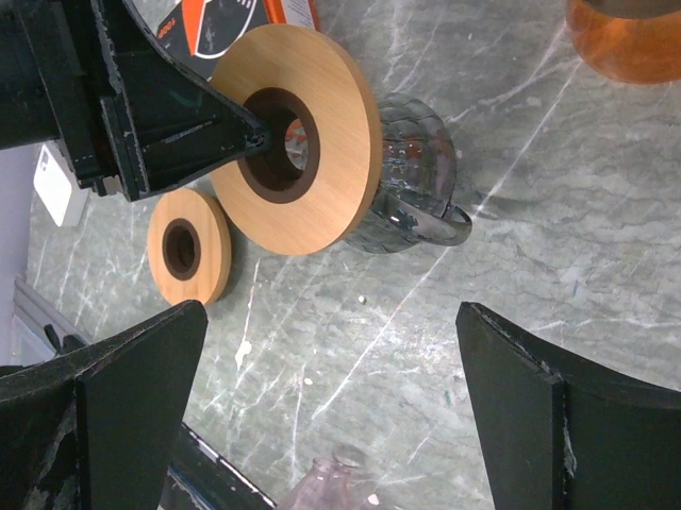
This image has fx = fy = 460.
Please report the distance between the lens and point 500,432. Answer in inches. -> 4.2
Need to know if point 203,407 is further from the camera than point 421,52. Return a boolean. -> True
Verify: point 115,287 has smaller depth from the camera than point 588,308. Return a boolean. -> False
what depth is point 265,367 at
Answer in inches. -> 17.0
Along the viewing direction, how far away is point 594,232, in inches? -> 10.3
